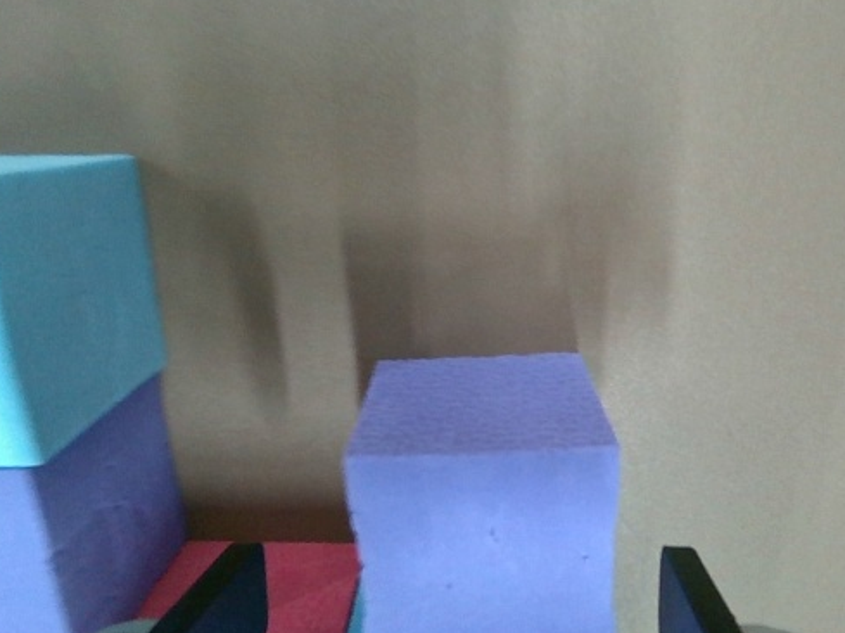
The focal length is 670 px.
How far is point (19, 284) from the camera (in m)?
0.13
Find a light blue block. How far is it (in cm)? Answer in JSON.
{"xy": [52, 298], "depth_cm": 14.3}
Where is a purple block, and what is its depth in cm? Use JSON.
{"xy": [482, 460], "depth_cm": 13.8}
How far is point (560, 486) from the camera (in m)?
0.14
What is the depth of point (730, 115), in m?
0.18
